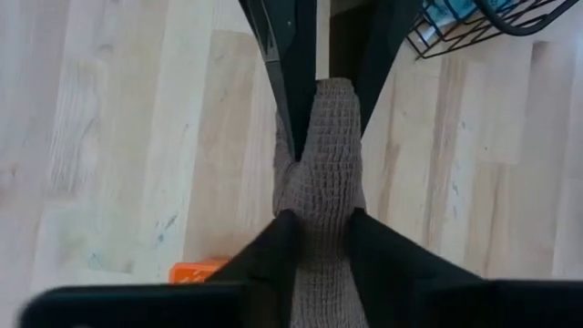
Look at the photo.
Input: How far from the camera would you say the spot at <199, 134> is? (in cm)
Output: 29.1
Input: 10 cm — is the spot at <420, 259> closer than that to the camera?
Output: yes
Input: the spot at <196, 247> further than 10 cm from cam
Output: yes
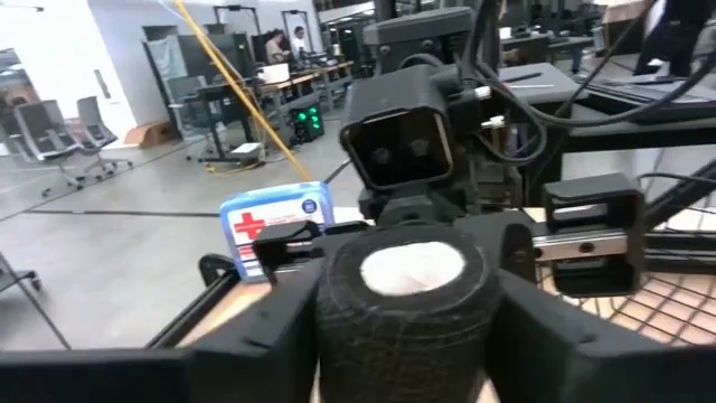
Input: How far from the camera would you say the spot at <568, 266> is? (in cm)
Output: 16.6
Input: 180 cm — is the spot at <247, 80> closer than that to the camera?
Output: no
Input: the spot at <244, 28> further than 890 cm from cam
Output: no
